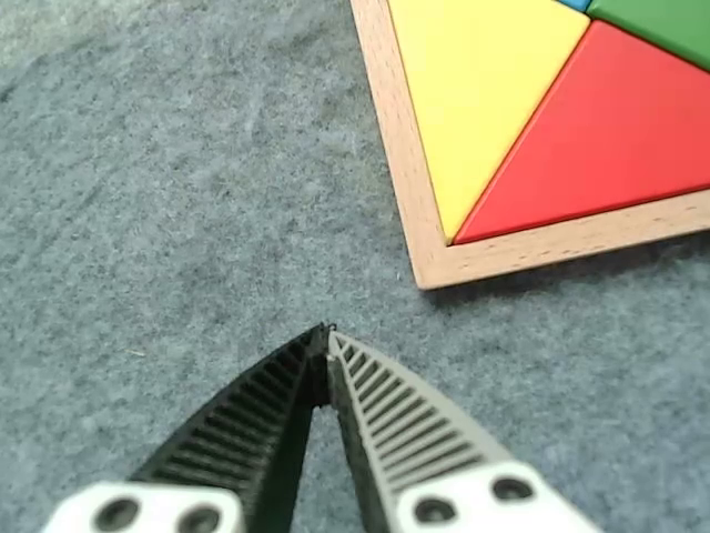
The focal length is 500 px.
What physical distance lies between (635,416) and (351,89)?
0.381ft

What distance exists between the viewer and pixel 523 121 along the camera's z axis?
0.128 meters

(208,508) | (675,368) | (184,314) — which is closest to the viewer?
(208,508)

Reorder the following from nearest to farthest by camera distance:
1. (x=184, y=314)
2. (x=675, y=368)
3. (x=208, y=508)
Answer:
1. (x=208, y=508)
2. (x=675, y=368)
3. (x=184, y=314)

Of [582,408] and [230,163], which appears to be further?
[230,163]

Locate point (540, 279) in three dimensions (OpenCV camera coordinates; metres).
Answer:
(0.049, 0.003, 0.132)

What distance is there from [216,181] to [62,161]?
0.052m

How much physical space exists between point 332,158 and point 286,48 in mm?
37

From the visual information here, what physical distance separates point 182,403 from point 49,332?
0.048 m

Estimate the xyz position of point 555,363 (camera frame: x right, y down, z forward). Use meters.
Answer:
(0.052, 0.025, 0.130)

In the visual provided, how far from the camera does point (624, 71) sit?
0.126m

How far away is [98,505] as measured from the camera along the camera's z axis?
7.2 cm

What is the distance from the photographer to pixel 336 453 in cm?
13.6

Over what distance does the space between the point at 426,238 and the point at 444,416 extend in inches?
2.04

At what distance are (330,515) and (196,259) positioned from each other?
0.264 feet

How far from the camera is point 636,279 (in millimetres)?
129

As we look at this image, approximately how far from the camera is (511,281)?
0.133 meters

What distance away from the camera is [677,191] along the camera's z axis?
12.2 cm

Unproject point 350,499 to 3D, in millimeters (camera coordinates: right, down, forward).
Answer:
(-1, 62, 133)

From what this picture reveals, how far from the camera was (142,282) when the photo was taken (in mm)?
150

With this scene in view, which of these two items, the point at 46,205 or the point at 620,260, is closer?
the point at 620,260

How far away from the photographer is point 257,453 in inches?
3.44

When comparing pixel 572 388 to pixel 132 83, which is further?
pixel 132 83
